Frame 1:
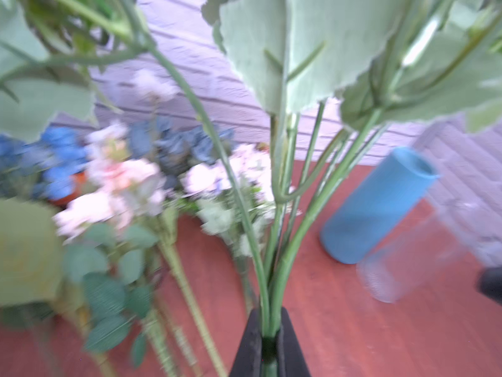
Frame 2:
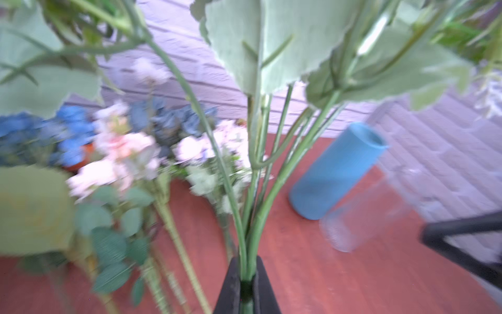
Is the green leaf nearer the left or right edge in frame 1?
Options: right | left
left
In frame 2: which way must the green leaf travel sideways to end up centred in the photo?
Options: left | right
right
